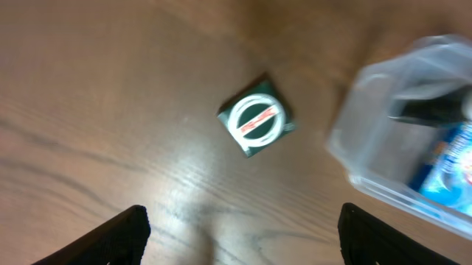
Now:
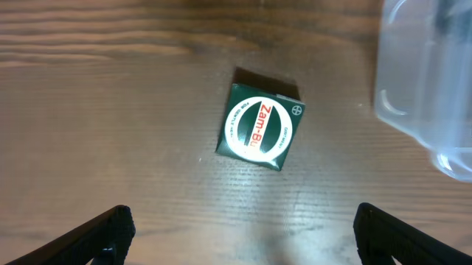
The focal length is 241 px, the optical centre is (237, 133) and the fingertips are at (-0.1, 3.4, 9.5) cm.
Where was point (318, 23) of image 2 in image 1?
[315, 63]
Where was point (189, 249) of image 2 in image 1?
[138, 191]
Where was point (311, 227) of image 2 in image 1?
[245, 211]
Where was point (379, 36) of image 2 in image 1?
[349, 91]
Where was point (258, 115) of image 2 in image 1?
[262, 112]
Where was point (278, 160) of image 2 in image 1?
[251, 150]
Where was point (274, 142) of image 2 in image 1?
[258, 137]
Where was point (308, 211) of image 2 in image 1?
[248, 197]
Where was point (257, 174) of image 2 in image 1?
[224, 151]
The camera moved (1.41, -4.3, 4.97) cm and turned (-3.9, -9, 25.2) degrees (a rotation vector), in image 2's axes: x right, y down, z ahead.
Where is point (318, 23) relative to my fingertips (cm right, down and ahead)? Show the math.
In image 1: (315, 63)
Lens distortion: small
With the camera's turn undone = (315, 63) rotated by (3.9, 9, -25.2) degrees = (316, 3)
Parallax in y = 3 − 23 = -20 px
Pixels from centre = 3 − 133 = -130 px
Depth = (focal length × move down − pixels from centre × move ahead) ÷ parallax = (241 × (-4.3) − (-130) × 4.97) ÷ (-20) = (-1036.3 − (-646.1)) ÷ (-20) = -390.2 ÷ (-20) = 19.5 cm
Right of the camera = (x − centre x) × depth ÷ focal length = (318 − 237) × 19.5 ÷ 241 = 6.6 cm
Down from the camera = (y − centre y) × depth ÷ focal length = (23 − 133) × 19.5 ÷ 241 = -8.9 cm
From the fingertips = (right, down, depth) − fingertips = (6.6, -8.9, 19.5) − (-0.1, 3.4, 9.5) = (6.7, -12.3, 10.0) cm
Between the fingers? no
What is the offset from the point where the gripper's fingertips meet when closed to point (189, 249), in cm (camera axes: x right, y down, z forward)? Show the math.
In image 1: (138, 191)
Lens distortion: small
With the camera's turn undone = (138, 191) rotated by (3.9, 9, -25.2) degrees = (208, 199)
Parallax in y = 199 − 249 = -50 px
Pixels from centre = 199 − 133 = 66 px
Depth = (focal length × move down − pixels from centre × move ahead) ÷ parallax = (241 × (-4.3) − 66 × 4.97) ÷ (-50) = (-1036.3 − 328.02) ÷ (-50) = -1364.32 ÷ (-50) = 27.3 cm
Right of the camera ≈ -5.5 cm
Down from the camera ≈ 13.5 cm
From the fingertips = (right, down, depth) − fingertips = (-5.5, 13.5, 27.3) − (-0.1, 3.4, 9.5) = (-5.4, 10.1, 17.8) cm
Between the fingers? no
